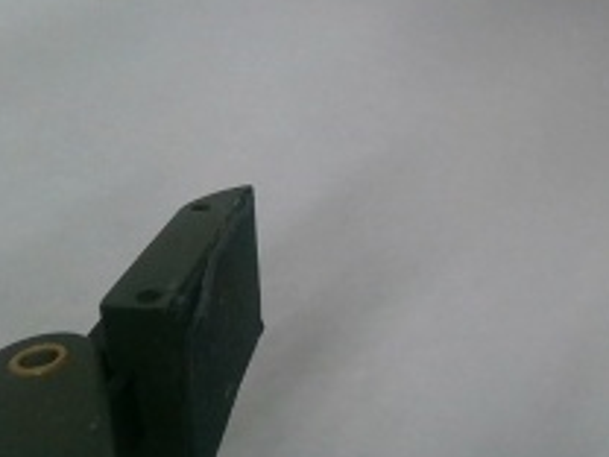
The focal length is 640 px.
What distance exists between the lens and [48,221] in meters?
0.149

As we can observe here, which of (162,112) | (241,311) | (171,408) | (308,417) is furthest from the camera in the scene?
(162,112)

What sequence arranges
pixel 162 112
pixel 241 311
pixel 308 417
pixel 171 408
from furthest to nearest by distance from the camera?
pixel 162 112 > pixel 308 417 > pixel 241 311 > pixel 171 408

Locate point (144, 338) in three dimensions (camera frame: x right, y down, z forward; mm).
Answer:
(-17, 12, 73)

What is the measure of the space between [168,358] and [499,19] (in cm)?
17.3

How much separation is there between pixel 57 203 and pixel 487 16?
5.56 inches

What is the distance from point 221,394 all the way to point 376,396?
67 mm

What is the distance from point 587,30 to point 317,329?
0.475 feet

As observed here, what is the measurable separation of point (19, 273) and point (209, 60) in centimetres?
7.2

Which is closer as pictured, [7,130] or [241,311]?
[241,311]

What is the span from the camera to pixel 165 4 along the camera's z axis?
0.178 meters

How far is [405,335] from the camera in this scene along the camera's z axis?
0.153 metres

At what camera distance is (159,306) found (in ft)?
0.239

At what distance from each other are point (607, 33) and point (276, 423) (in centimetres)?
17.2

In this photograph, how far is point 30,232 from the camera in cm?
14.7

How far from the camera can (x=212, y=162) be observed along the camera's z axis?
0.162 meters

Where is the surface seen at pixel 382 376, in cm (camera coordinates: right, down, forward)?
(1.8, 3.5, 14.8)

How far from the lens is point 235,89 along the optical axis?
0.172 meters

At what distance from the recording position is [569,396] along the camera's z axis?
0.505ft

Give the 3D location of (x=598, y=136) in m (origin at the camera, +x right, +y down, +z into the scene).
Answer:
(0.093, -0.029, 0.191)

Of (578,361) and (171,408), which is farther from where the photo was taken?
(578,361)

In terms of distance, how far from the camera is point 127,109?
163 millimetres

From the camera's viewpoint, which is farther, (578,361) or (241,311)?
(578,361)
